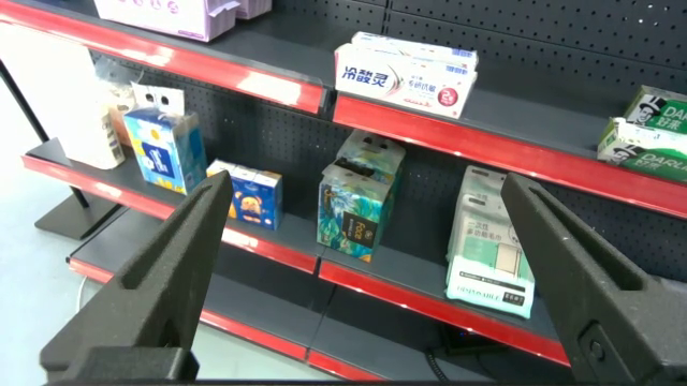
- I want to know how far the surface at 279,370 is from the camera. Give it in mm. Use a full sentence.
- From where the picture was taken, the surface at 279,370 is about 1050 mm away.
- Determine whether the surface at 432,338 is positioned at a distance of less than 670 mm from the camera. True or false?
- False.
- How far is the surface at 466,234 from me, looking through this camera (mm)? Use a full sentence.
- Seen from the camera, the surface at 466,234 lies at a depth of 764 mm.
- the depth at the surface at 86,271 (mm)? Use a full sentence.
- The range from the camera to the surface at 86,271 is 1089 mm.
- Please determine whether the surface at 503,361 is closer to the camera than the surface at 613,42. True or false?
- False.
